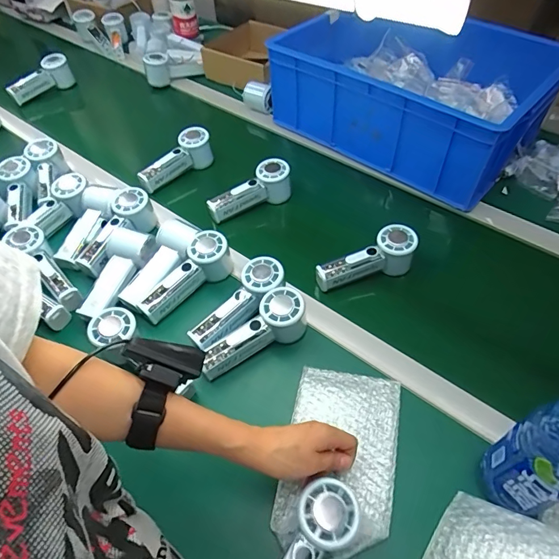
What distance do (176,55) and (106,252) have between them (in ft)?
2.019

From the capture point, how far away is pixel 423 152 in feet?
2.419

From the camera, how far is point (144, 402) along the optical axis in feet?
1.189

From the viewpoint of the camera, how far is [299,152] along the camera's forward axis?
87.9cm

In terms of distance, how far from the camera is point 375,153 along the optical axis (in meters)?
0.781

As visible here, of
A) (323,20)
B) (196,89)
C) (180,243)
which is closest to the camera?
(180,243)

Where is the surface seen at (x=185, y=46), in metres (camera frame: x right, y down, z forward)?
(-0.231, -0.576, 1.042)

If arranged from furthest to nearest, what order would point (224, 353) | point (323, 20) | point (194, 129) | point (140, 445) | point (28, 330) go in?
point (323, 20)
point (194, 129)
point (224, 353)
point (140, 445)
point (28, 330)

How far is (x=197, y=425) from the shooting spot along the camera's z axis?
1.232 feet

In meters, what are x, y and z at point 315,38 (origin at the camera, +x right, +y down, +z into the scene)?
(0.083, -0.551, 0.959)

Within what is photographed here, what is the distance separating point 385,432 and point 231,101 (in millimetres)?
774

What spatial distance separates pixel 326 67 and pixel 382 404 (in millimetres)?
559

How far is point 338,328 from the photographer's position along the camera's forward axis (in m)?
0.604

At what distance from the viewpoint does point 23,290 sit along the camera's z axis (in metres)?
0.331

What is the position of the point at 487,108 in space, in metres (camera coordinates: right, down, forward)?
(0.410, -0.337, 0.814)

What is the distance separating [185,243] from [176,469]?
30.8 cm

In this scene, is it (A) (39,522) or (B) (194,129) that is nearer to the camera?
(A) (39,522)

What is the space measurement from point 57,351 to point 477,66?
0.941 m

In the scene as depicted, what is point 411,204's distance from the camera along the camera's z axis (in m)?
0.764

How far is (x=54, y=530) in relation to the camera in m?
0.201

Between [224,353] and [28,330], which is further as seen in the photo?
[224,353]

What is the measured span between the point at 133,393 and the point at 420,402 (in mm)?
335

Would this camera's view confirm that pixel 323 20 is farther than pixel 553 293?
Yes
